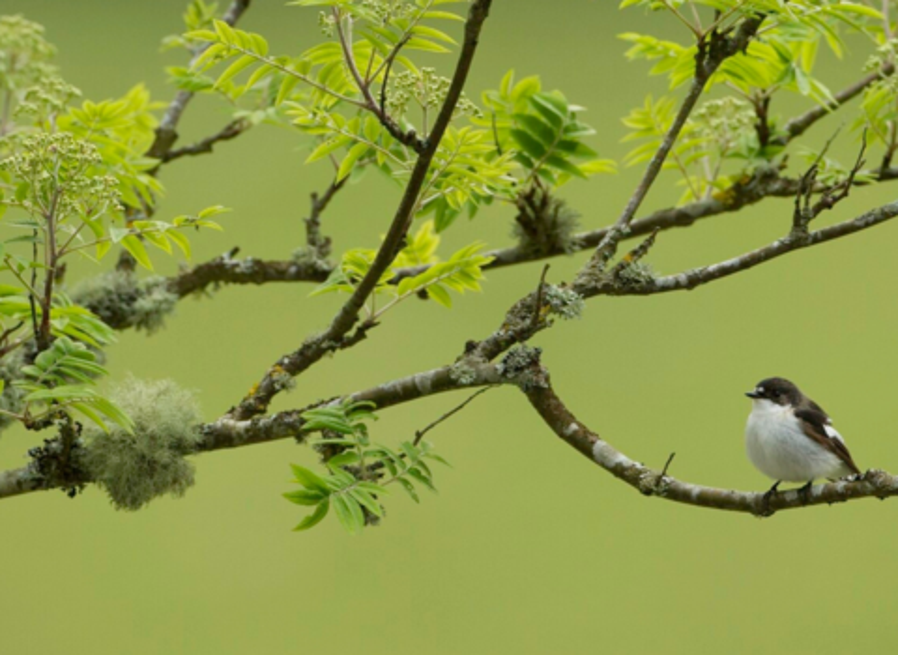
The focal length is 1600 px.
the sprig of foliage at (414, 285) / the thin twig at (208, 141) distance (centimetres) = 42
the pale green lichen at (146, 444) ↔ the tree branch at (689, 103) distance (centimetres) = 48
deeper object, the thin twig at (208, 141) vs the tree branch at (689, 103) = thin twig
